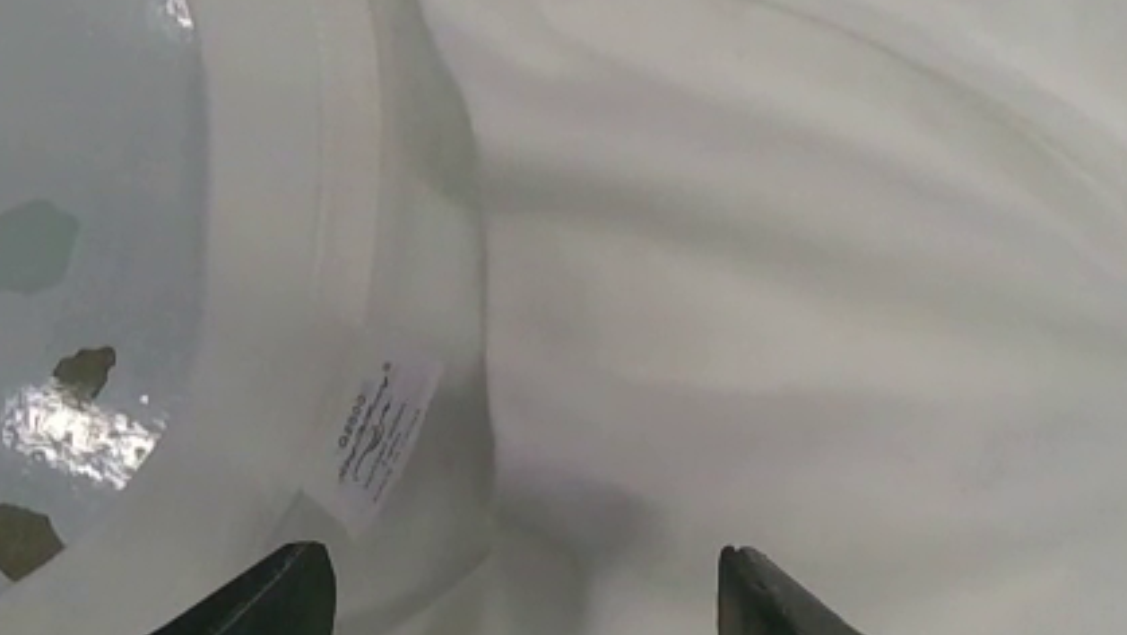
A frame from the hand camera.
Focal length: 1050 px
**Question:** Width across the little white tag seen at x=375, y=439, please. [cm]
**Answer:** roughly 1.4 cm

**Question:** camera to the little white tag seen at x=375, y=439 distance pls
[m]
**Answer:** roughly 0.189 m

